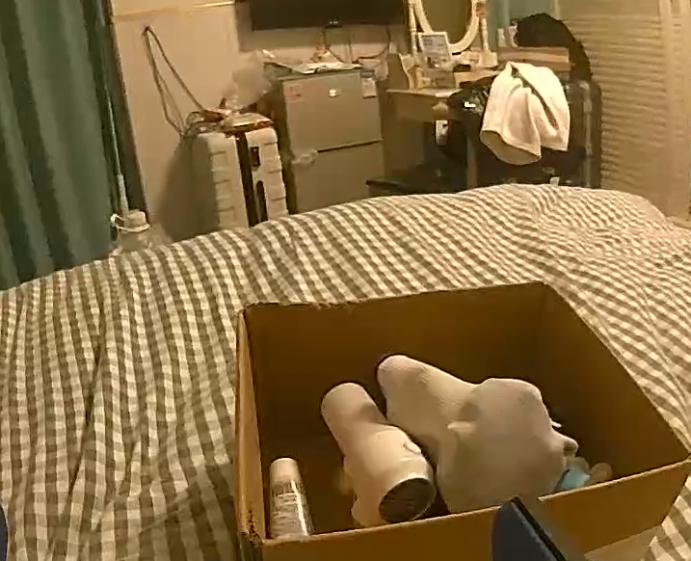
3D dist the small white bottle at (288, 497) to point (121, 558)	4.2 inches
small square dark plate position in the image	not visible
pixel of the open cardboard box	(465, 558)
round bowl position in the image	round bowl not found
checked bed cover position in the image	(79, 423)
